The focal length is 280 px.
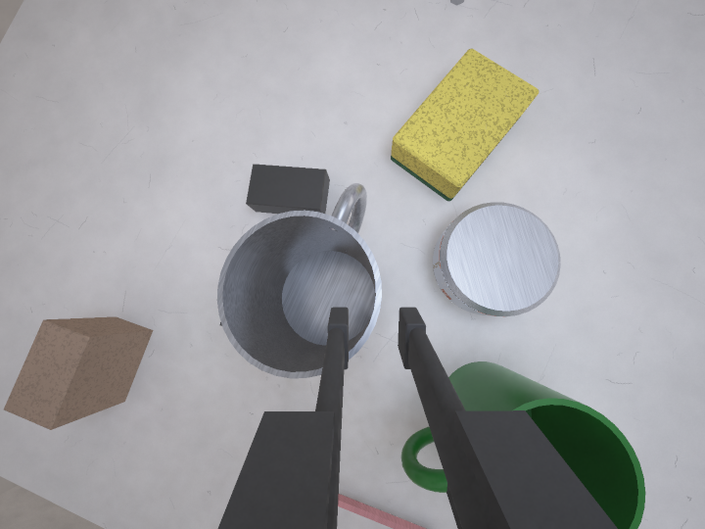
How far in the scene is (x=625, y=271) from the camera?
8.92 inches

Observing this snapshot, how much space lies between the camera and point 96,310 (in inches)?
10.09

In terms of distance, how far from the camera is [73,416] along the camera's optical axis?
199 millimetres

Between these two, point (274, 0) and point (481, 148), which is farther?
point (274, 0)

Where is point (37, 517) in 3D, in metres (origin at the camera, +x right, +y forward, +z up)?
(-0.509, 0.454, -0.409)

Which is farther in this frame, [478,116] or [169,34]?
[169,34]

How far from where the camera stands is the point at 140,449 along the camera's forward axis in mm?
235

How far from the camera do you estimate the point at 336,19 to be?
0.282 metres

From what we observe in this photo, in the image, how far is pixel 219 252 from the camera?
25.5 cm

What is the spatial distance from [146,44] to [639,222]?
499 mm

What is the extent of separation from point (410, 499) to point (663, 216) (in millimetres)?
304

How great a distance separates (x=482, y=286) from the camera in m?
0.199

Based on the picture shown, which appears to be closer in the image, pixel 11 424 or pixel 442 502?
pixel 442 502

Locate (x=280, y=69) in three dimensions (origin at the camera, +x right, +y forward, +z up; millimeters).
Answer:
(-71, 279, 194)

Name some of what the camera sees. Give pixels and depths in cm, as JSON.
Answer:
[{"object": "box", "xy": [287, 189], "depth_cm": 23.6}, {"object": "sponge", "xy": [460, 123], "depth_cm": 22.1}, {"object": "can", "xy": [496, 261], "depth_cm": 20.1}, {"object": "mug", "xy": [300, 287], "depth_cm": 24.1}]

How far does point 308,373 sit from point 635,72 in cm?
37.1

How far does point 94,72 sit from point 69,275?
215 millimetres

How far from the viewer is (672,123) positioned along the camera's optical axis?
24.1cm
